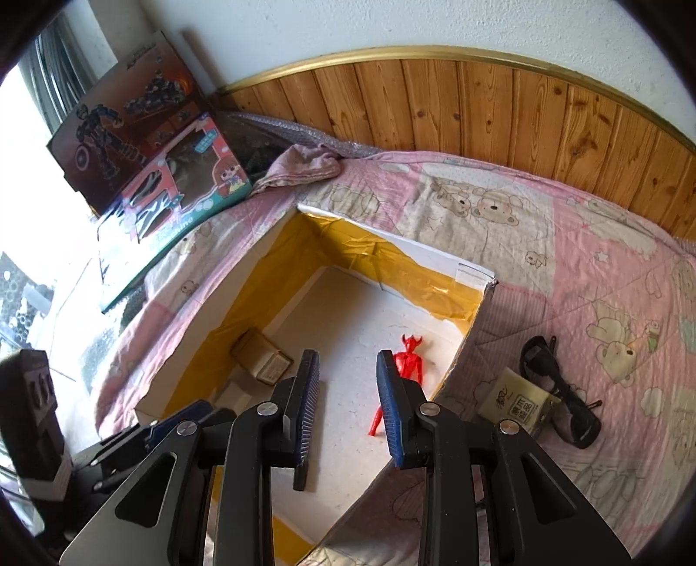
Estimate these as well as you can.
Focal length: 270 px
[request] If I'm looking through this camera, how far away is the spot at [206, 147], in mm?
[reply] 484
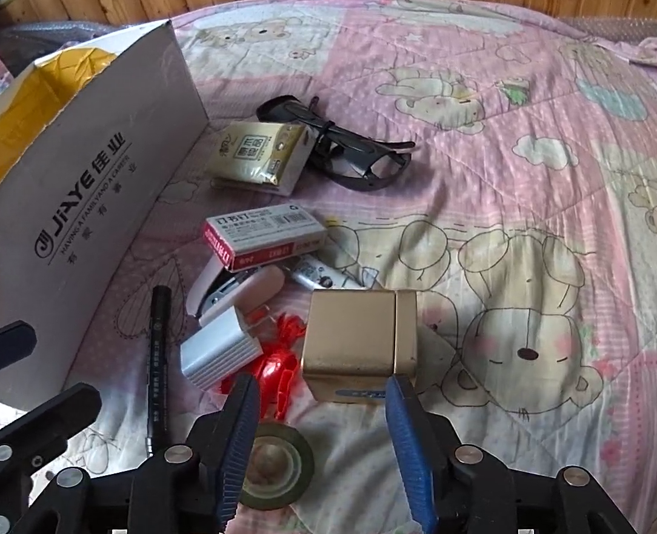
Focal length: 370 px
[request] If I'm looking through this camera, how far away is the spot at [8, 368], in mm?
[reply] 166
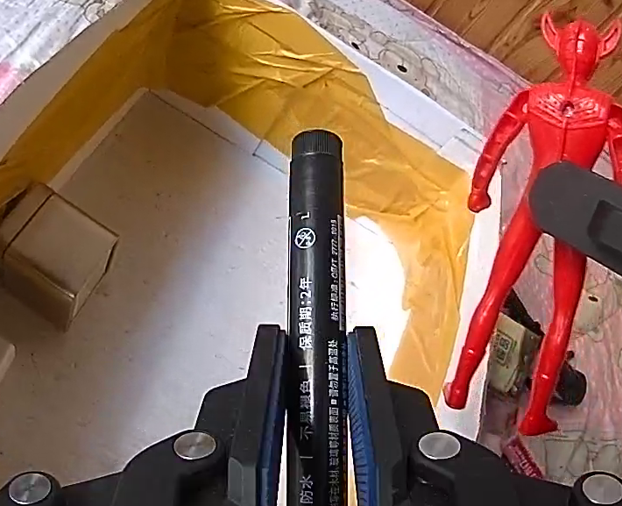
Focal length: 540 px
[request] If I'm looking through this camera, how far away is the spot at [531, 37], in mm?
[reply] 573
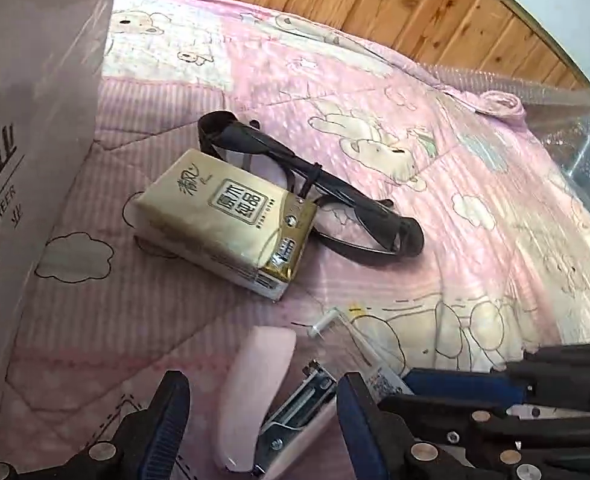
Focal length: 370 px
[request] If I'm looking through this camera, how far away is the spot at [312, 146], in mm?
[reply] 270
